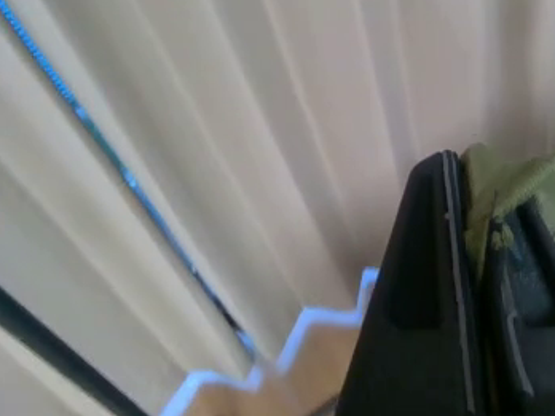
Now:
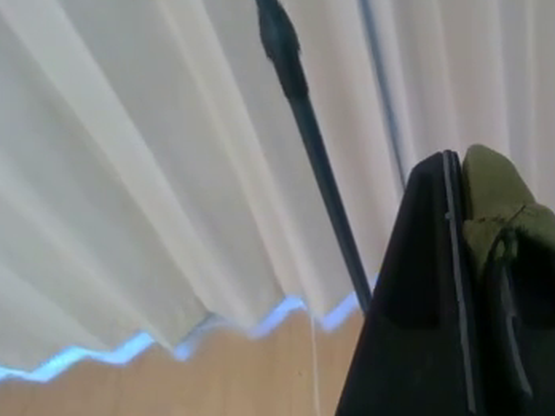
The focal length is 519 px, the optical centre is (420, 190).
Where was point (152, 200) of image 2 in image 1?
out of view
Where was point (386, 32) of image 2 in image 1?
[104, 113]
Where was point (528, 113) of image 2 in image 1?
[315, 159]
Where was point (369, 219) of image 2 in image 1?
[165, 314]
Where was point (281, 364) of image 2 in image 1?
out of view
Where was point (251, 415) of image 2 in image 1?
out of view
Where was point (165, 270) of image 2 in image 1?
out of view
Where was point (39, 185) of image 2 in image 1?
out of view
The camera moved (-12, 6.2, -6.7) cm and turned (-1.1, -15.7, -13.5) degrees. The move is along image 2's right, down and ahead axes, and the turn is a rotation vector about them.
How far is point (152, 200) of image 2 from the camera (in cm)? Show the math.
Match in image 1: out of view, so can't triangulate
Depth by eye: about 93.8 cm
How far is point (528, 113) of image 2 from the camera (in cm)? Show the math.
Match in image 1: (315, 159)
Lens distortion: small
Without the rotation = (315, 159) rotated by (1.1, 15.7, 13.5) degrees = (468, 143)
Shift in x = 468 - 528 = -60 px
Pixels from centre = 468 - 420 = 48 px
Depth = (focal length * move right - pixels from centre * move ahead) / shift = (519 * (-12) - 48 * (-6.7)) / (-60) = (-6228 - (-321.6)) / (-60) = -5906.4 / (-60) = 98.4 cm
